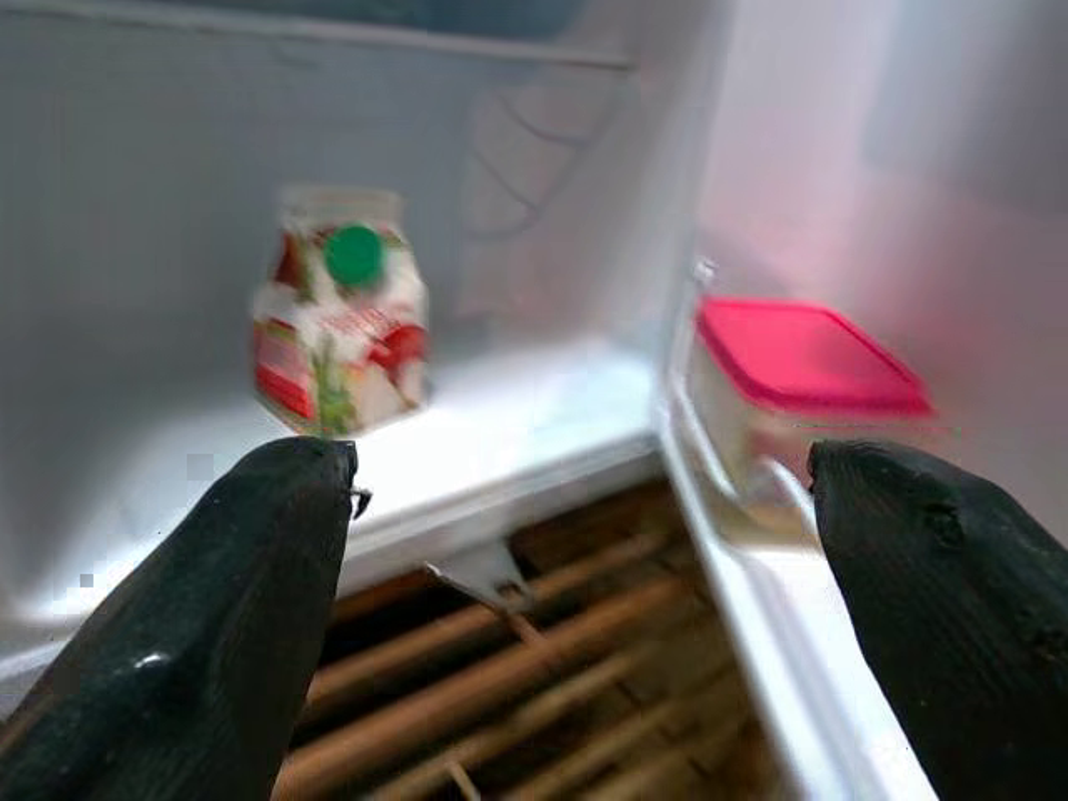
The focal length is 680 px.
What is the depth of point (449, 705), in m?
0.28
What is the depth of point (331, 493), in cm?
8.7
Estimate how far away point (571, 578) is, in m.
0.35
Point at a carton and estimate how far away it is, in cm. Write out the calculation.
Pixel: (342, 309)
Endpoints: (252, 312), (426, 312)
Size in pixels = 426 - 252 = 174 px
True size ≈ 8.5 cm
Depth = focal length * true size / size in pixels = 680 * 8.5 / 174 = 33.2 cm
